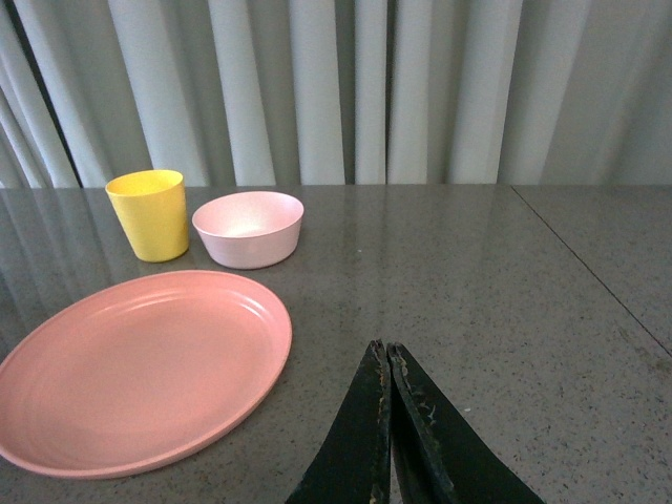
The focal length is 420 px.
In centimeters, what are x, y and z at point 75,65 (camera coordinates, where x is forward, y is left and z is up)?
(56.9, 35.9, 26.4)

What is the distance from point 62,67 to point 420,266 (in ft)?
1.76

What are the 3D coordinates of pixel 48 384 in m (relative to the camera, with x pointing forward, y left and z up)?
(0.296, 0.206, -0.092)

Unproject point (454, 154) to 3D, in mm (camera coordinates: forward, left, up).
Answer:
(656, -185, 161)

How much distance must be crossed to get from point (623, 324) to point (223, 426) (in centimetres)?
33.7

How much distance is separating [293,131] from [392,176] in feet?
0.55

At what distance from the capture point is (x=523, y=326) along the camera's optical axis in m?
0.36

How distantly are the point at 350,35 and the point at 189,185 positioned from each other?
0.33 metres

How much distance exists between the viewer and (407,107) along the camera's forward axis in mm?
590

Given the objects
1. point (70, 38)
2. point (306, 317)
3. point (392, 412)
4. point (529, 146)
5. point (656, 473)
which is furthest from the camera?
point (529, 146)

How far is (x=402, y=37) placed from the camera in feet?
1.77

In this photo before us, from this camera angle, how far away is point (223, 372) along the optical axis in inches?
12.07

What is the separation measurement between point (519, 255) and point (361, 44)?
33.6 centimetres

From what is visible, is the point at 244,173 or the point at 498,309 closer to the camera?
the point at 498,309

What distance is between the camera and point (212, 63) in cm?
58.8

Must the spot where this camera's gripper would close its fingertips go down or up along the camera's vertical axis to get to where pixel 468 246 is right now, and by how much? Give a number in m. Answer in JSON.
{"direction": "up", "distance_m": 0.035}

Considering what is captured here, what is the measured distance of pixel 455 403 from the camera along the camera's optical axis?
0.28 meters

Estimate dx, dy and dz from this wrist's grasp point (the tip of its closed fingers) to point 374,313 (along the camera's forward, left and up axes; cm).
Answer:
(27.4, -2.6, -2.8)

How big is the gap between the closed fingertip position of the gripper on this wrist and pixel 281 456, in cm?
18.5

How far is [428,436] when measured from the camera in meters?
0.07

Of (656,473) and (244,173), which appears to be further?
(244,173)

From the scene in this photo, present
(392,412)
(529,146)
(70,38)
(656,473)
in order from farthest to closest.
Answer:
1. (529,146)
2. (70,38)
3. (656,473)
4. (392,412)

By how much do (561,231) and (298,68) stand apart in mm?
404

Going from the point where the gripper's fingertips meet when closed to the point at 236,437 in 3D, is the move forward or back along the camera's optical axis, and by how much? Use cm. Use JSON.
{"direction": "forward", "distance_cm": 16.2}

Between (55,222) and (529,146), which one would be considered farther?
(529,146)

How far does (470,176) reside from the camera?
2.156ft

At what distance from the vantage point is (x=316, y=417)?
0.904ft
